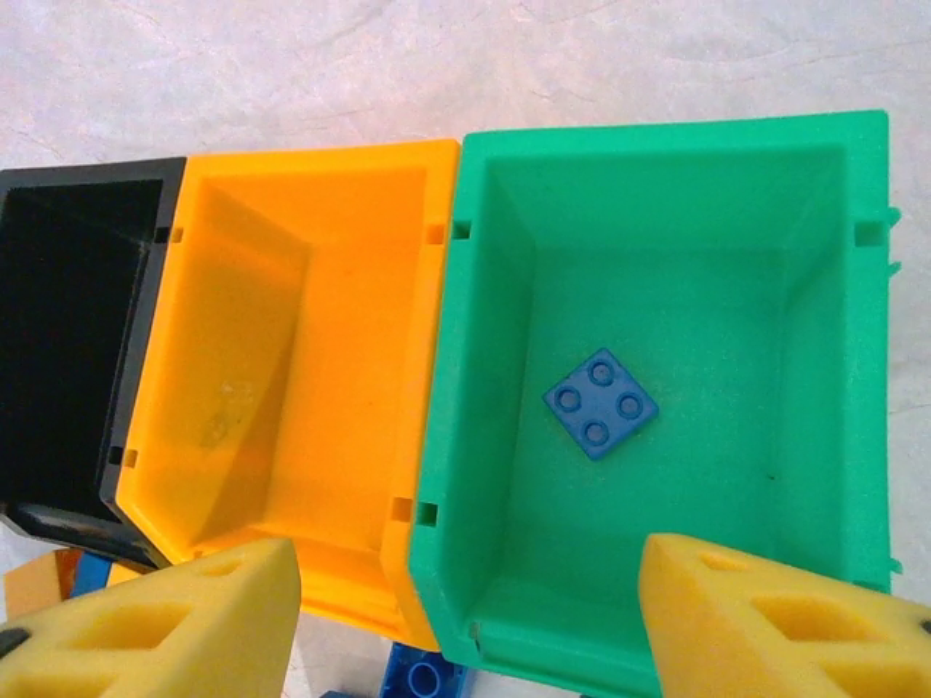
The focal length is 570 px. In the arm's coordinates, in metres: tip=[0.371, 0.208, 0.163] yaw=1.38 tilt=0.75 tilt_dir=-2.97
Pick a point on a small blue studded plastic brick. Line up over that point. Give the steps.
Small blue studded plastic brick: at (600, 403)
Spot straight below the gripper: (583, 517)
Gap right in the picture ≈ 0.011 m
Gap up in the picture ≈ 0.042 m
Picture right, in the arm's axes = (cos(yaw), sin(yaw)) = (cos(1.38), sin(1.38)) = (0.190, 0.982)
Picture up, in the arm's axes = (-sin(yaw), cos(yaw)) = (-0.982, 0.190)
Move = gap right × picture right + gap up × picture up = 0.011 × (0.190, 0.982) + 0.042 × (-0.982, 0.190) = (-0.039, 0.019) m
Target = tip + move = (0.371, 0.208) + (-0.039, 0.019) = (0.332, 0.227) m
Length of the move = √((-0.039)² + 0.019²) = 0.043 m
Lined up before the move (within 0.02 m)? 0.043 ≥ 0.02, so no
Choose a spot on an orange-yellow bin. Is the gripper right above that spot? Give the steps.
Orange-yellow bin: at (280, 415)
Spot straight below the gripper: (583, 517)
Gap right in the picture ≈ -0.145 m
Gap up in the picture ≈ 0.047 m
Picture right, in the arm's axes = (cos(yaw), sin(yaw)) = (cos(1.38), sin(1.38)) = (0.190, 0.982)
Picture up, in the arm's axes = (-sin(yaw), cos(yaw)) = (-0.982, 0.190)
Move = gap right × picture right + gap up × picture up = -0.145 × (0.190, 0.982) + 0.047 × (-0.982, 0.190) = (-0.074, -0.133) m
Target = tip + move = (0.371, 0.208) + (-0.074, -0.133) = (0.297, 0.075) m
Length of the move = √((-0.074)² + (-0.133)²) = 0.152 m
Lined up (within 0.02 m)? 0.152 ≥ 0.02, so no
